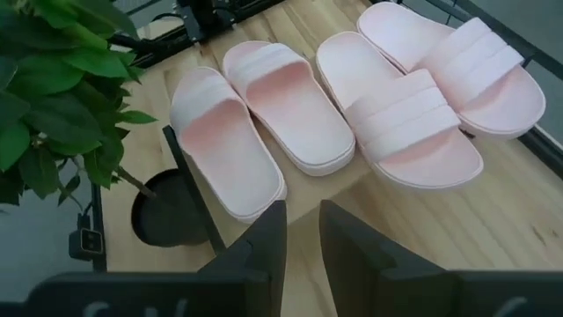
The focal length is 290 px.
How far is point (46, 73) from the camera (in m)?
0.171
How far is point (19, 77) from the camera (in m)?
0.165
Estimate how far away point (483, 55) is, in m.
0.306
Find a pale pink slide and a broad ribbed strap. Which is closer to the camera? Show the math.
Pale pink slide: pixel (493, 93), depth ≈ 31.3 cm
Broad ribbed strap: pixel (273, 57), depth ≈ 36.2 cm
Comparison: 31.3 < 36.2
Answer: pale pink slide
